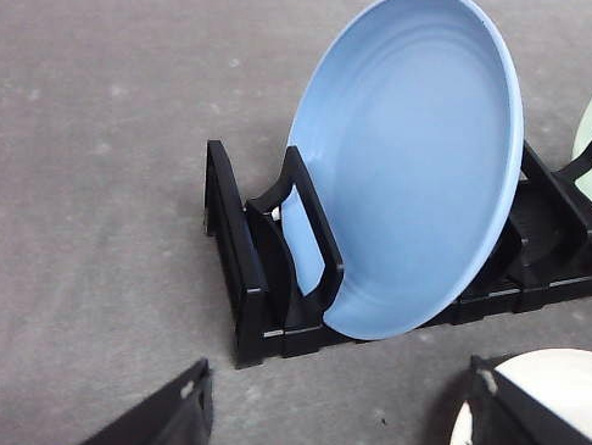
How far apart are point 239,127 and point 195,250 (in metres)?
0.146

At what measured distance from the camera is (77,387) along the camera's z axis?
32.1cm

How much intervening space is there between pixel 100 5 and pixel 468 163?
1.529 ft

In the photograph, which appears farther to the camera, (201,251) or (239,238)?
(201,251)

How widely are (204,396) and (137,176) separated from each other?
0.352 meters

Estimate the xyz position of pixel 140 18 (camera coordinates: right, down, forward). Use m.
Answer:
(-0.157, -0.207, 0.592)

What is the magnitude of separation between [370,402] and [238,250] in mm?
129

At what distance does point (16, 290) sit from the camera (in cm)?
35.9

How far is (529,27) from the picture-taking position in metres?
0.708

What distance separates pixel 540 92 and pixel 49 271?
52.3cm

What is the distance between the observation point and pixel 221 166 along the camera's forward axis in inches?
13.64

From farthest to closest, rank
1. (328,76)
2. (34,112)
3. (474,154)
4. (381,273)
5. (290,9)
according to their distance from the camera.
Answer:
1. (290,9)
2. (34,112)
3. (328,76)
4. (381,273)
5. (474,154)

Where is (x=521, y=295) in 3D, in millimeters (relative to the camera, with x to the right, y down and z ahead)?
(161, 52, 382)

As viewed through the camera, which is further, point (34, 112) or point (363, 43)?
point (34, 112)

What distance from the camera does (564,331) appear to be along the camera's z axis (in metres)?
0.394

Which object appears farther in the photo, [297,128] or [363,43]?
[297,128]

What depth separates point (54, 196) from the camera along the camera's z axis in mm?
414

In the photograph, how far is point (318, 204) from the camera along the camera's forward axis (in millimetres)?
336

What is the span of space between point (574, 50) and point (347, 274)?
520 mm

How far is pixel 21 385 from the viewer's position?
318mm

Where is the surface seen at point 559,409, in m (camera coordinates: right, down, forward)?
(0.170, 0.120, 0.342)

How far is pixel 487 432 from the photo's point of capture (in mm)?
103

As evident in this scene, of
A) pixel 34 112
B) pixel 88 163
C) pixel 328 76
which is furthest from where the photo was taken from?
pixel 34 112
